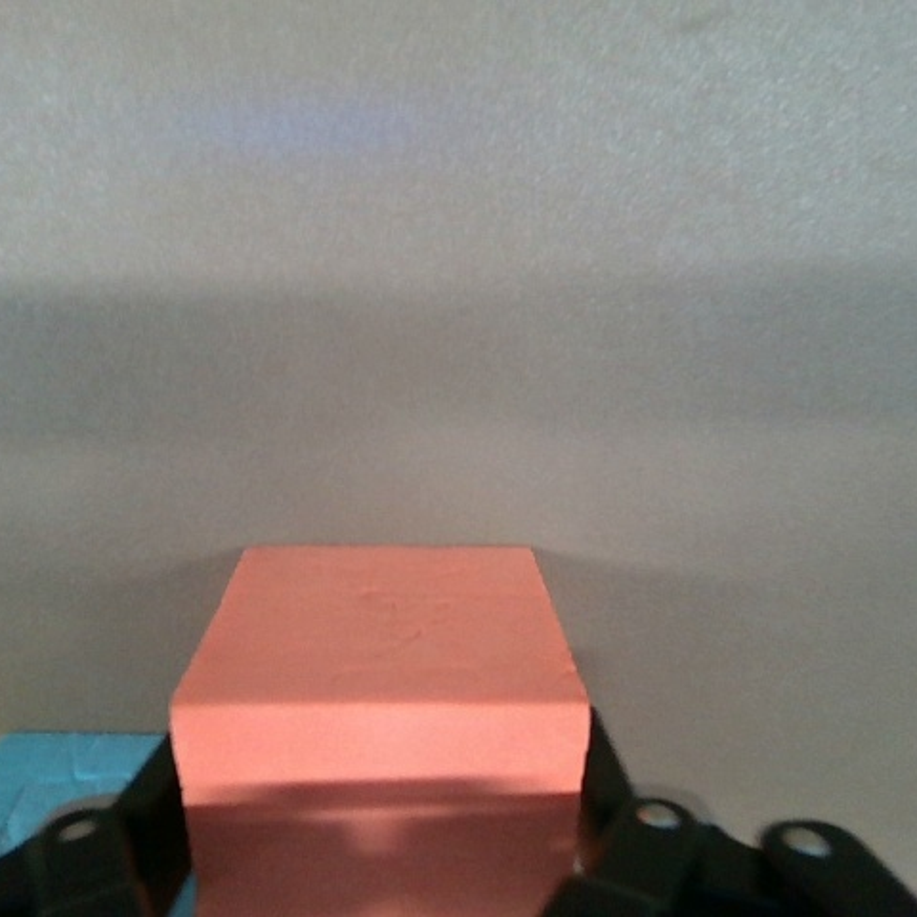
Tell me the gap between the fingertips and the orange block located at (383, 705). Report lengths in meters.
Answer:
0.061 m from the fingertips.
